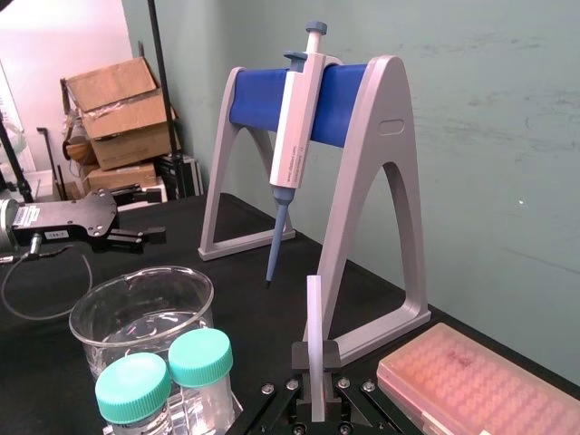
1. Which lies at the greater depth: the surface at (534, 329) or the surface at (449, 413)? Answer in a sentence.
The farther one is the surface at (534, 329).
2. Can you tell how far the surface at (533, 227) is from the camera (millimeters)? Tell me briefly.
560 mm.
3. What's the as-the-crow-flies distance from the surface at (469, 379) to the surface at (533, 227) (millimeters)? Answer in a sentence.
I'd say 408 mm.
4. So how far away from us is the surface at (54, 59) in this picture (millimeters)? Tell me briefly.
Somewhere near 2123 mm.
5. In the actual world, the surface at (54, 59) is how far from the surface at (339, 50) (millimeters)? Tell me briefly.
Best guess: 2110 mm.
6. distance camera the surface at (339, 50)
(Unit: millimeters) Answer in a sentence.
It's about 807 mm away.
